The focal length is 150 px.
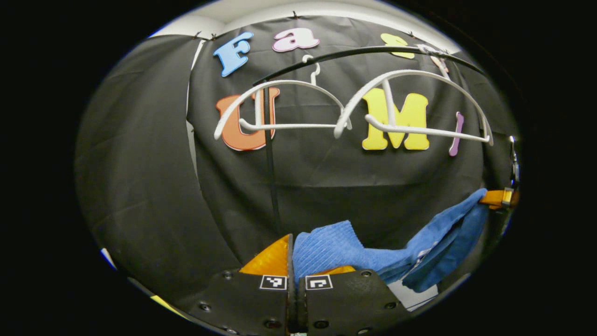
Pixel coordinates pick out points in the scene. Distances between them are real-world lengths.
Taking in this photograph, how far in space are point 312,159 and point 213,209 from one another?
0.638 meters

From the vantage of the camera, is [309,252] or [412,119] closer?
[309,252]

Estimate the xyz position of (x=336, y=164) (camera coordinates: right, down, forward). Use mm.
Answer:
(150, -26, 571)

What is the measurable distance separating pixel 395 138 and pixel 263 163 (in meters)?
0.568

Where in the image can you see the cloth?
(373, 252)

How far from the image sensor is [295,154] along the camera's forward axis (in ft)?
1.910

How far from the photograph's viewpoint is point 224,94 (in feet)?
1.796

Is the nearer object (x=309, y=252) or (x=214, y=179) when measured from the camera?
(x=309, y=252)

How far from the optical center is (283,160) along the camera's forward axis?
594 millimetres

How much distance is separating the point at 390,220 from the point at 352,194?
0.877 feet

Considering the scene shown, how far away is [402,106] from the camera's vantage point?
46.2 cm

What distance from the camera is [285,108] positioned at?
21.40 inches

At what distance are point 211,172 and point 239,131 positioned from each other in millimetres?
283

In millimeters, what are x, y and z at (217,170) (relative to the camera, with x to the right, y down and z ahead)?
(-402, -2, 661)

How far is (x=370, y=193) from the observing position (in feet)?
1.864

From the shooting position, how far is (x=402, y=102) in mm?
459

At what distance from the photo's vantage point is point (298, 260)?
8.7 cm

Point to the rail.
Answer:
(363, 54)
